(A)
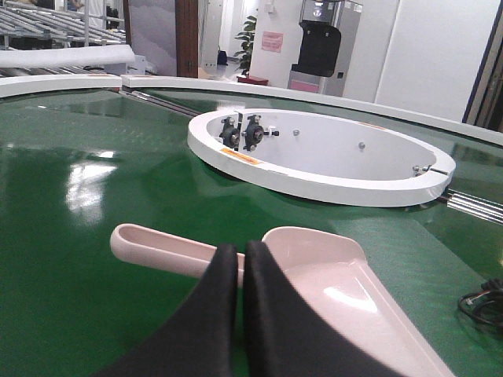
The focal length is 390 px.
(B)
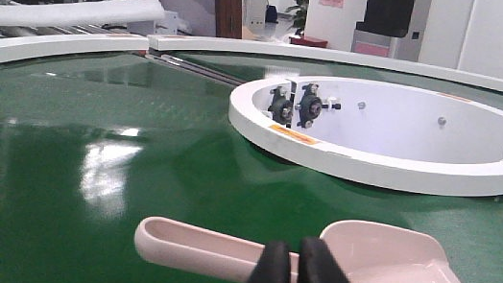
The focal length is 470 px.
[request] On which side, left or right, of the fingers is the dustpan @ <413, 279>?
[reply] right
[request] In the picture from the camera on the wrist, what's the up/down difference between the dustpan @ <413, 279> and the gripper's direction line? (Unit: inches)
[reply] 7.8 inches down
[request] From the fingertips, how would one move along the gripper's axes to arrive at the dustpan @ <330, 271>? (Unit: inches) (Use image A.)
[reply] 4.2 inches right, 7.7 inches down, 10.5 inches forward
